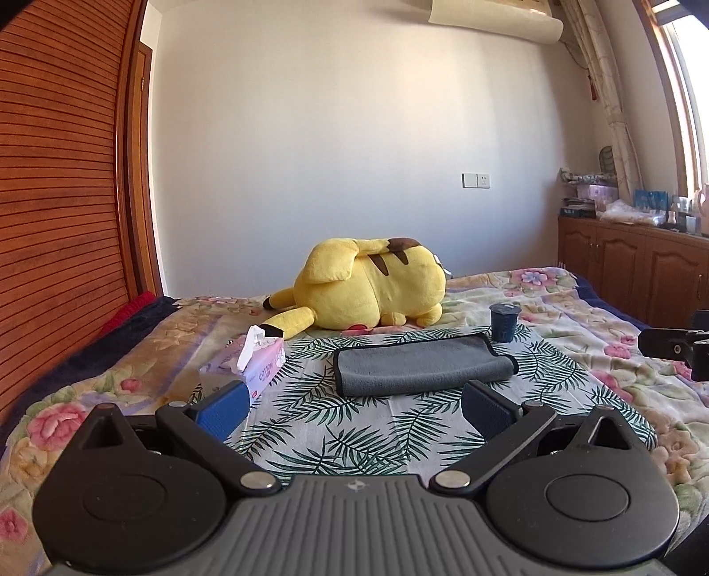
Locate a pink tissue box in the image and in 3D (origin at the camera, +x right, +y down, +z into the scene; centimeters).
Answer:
(262, 365), at (-15.1, 9.2, 49.8)

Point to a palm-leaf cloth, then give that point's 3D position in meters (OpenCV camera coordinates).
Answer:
(367, 425), at (0.012, 0.153, 0.409)

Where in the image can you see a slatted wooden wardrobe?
[58,199]

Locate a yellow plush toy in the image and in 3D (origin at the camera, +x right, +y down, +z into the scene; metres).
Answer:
[367,288], at (0.022, -0.044, 0.796)

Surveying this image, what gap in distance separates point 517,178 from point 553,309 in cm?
121.3

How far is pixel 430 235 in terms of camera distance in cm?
179.0

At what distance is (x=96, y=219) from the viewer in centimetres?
65.1

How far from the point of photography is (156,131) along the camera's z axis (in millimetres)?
1538

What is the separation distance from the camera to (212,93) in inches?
59.11

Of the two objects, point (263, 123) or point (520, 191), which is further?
point (520, 191)

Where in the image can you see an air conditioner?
(492,19)

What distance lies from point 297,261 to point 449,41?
5.406 ft

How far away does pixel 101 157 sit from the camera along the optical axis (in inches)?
24.98

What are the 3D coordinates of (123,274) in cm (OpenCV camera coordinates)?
(-69.1, -9.4, 78.7)

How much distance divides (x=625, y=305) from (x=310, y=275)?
1.496m

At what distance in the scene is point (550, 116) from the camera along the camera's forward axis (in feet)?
5.140

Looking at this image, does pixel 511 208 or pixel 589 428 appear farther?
pixel 511 208

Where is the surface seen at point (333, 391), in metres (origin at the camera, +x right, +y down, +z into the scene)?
(-0.038, 0.129, 0.496)

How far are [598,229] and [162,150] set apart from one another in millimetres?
2532

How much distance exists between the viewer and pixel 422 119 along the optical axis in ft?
5.256

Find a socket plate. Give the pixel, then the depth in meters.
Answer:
(473, 180), 1.704 meters

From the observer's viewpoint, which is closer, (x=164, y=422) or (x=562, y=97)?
(x=164, y=422)

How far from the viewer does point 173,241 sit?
68.90 inches
